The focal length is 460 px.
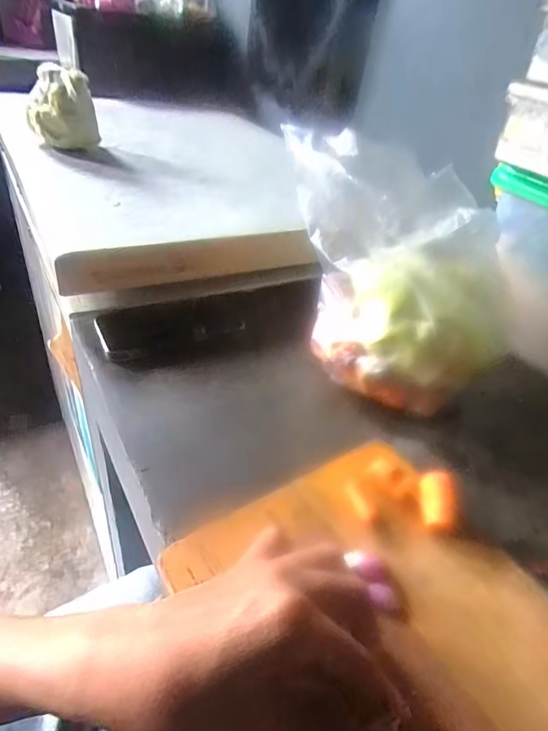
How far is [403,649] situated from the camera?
0.252m

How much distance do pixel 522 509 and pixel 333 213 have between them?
0.292 meters

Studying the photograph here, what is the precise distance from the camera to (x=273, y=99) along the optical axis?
1.139 meters

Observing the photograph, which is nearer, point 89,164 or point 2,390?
point 89,164

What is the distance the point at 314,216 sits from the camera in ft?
1.428

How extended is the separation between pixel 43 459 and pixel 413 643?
1.317 m

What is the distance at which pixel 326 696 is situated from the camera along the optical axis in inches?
7.97

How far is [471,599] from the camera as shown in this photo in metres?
0.280

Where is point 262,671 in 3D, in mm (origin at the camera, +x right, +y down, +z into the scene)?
(-5, 129, 194)

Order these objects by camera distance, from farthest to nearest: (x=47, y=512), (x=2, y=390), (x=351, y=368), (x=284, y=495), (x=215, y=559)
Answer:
1. (x=2, y=390)
2. (x=47, y=512)
3. (x=351, y=368)
4. (x=284, y=495)
5. (x=215, y=559)

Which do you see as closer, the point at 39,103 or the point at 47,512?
the point at 39,103

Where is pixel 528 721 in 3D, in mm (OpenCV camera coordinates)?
(130, 181, 234)

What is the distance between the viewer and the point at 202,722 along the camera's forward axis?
19.1 centimetres

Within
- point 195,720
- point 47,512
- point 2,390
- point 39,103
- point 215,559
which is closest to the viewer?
point 195,720

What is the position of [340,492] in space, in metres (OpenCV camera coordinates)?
(0.046, 0.089, 0.320)

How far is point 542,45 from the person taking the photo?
15.08 inches

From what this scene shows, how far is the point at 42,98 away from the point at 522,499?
787 millimetres

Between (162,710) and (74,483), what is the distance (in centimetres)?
123.2

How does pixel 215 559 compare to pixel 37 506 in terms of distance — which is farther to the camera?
pixel 37 506

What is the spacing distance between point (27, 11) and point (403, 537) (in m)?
1.700

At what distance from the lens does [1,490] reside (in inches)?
48.19

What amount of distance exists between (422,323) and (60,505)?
1.154 m

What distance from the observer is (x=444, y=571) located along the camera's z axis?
0.291 meters
